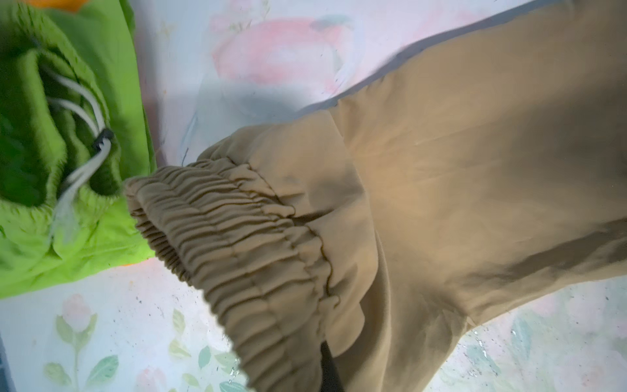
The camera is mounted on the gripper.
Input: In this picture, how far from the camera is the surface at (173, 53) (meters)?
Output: I'd estimate 0.27 m.
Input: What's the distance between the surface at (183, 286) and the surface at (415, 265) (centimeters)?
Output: They're about 28 cm apart.
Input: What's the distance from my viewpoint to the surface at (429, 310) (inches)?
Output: Approximately 10 in.
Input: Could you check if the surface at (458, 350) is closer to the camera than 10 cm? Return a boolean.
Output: false
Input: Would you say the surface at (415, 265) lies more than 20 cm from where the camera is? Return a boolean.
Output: true
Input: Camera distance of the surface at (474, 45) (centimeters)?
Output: Looks like 26 cm.
